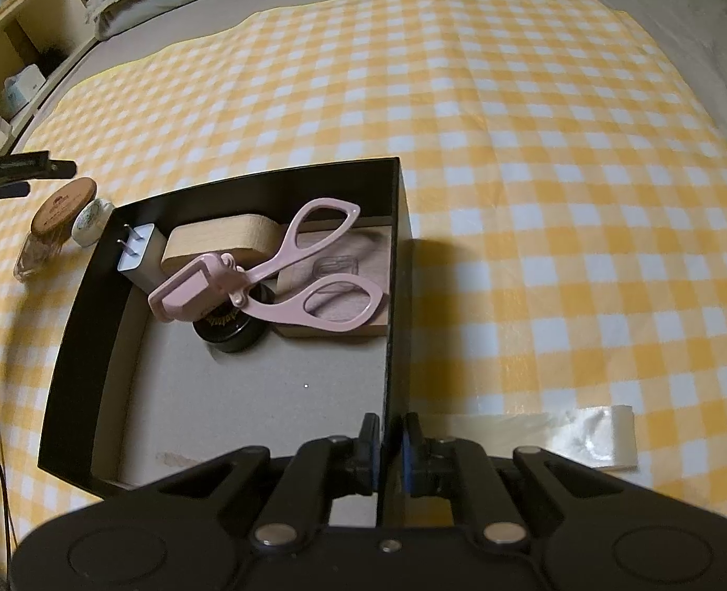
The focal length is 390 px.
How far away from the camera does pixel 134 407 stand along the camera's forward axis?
0.226m

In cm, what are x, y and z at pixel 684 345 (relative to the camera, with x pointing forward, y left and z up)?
(16.7, -18.4, -2.5)

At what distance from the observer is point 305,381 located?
0.209 meters

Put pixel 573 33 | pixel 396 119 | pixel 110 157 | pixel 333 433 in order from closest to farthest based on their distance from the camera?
pixel 333 433 < pixel 396 119 < pixel 573 33 < pixel 110 157

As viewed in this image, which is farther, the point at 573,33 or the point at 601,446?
the point at 573,33

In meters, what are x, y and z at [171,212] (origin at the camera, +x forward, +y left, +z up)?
(0.227, 0.125, 0.055)

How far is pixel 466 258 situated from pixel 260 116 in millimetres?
251

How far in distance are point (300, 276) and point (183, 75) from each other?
44.5 centimetres

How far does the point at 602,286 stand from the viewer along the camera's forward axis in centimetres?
19.5

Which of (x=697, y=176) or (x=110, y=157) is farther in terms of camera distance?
(x=110, y=157)

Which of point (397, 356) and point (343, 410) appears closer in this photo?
point (397, 356)

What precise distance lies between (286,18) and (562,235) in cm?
49.3

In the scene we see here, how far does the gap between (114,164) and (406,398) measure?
43.8 centimetres

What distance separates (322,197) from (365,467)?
0.513 feet

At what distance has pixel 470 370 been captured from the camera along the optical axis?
0.634ft

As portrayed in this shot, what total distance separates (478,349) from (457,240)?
6.9 centimetres

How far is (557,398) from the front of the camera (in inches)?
6.93

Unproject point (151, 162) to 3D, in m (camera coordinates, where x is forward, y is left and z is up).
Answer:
(0.359, 0.229, 0.146)

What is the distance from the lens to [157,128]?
0.395 meters

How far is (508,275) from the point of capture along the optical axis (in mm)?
212

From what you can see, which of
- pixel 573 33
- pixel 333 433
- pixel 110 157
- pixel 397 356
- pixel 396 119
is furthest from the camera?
pixel 110 157

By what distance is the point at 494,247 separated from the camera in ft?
0.729

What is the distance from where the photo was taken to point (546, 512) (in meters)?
0.056
